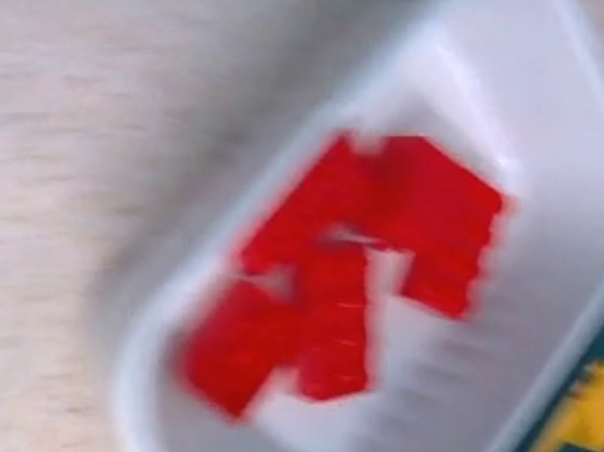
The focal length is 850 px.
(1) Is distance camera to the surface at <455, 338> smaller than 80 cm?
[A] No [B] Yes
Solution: [B] Yes
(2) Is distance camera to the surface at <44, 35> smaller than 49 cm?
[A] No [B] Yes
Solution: [B] Yes
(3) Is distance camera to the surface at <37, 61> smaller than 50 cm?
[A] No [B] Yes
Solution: [B] Yes
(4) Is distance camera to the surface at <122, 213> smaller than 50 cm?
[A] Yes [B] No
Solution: [A] Yes
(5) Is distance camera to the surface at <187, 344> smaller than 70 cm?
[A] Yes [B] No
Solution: [A] Yes
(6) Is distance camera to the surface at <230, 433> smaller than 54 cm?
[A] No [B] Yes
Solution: [B] Yes
